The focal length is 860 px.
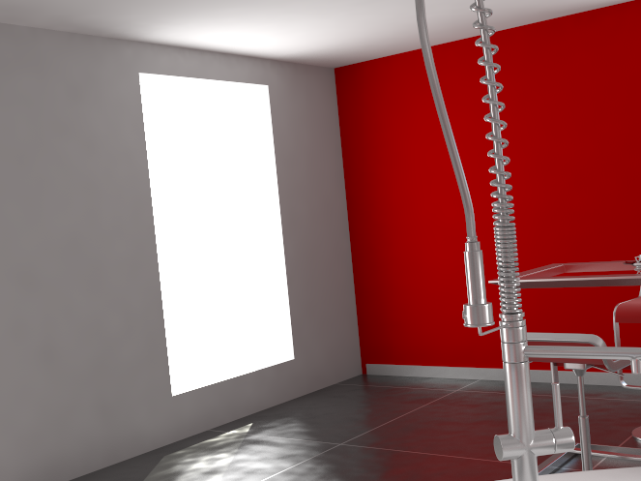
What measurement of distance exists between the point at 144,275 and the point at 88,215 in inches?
22.2

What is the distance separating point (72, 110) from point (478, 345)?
11.5ft

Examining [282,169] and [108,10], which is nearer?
[108,10]

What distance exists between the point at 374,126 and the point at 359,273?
4.05 feet

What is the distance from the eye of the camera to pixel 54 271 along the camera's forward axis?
4872 millimetres

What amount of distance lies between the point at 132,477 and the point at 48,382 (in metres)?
0.72

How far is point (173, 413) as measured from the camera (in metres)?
5.55

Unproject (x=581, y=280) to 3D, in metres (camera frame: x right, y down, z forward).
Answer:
(1.14, 0.17, 3.77)

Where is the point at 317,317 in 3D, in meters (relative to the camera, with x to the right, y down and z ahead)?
(-0.02, 0.62, 6.86)

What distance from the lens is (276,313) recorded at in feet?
21.9

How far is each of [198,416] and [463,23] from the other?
324cm

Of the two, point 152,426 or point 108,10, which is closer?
point 108,10

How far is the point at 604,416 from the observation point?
5250 millimetres

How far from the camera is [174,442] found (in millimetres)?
5524

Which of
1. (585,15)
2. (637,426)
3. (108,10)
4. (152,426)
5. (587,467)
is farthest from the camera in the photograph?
(585,15)

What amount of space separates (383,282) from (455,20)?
225cm

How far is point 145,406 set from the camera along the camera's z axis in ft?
17.6

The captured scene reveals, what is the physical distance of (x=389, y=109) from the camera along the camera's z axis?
6.97 m

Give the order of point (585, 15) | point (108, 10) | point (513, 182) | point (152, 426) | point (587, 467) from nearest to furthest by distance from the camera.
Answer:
1. point (587, 467)
2. point (108, 10)
3. point (152, 426)
4. point (585, 15)
5. point (513, 182)

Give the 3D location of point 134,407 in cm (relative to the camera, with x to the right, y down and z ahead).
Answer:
(-116, 104, 529)

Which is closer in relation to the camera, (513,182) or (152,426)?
(152,426)

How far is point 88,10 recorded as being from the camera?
15.2 feet

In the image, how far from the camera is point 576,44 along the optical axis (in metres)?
6.04
